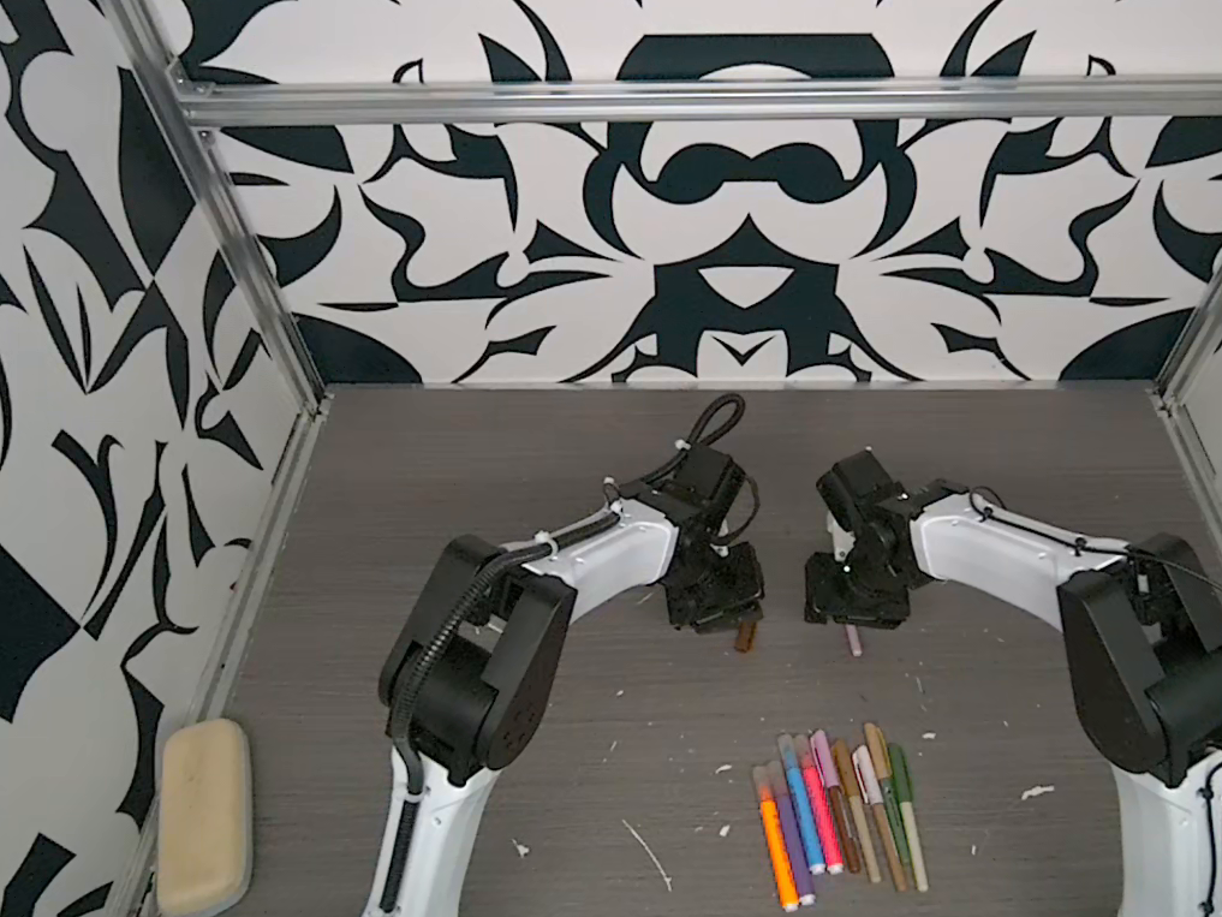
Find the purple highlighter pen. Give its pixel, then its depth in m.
(796, 849), 0.840 m
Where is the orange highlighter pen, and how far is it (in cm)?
(776, 849), 84.1 cm
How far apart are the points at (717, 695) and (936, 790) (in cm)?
23.5
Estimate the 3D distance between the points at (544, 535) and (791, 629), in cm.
44.3
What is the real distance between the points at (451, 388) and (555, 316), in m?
0.195
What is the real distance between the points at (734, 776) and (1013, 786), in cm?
27.0
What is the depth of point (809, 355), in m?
1.245
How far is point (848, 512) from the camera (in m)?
0.825
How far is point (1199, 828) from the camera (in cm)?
59.1
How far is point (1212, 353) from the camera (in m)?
1.194
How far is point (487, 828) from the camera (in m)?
0.640
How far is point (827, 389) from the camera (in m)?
1.262
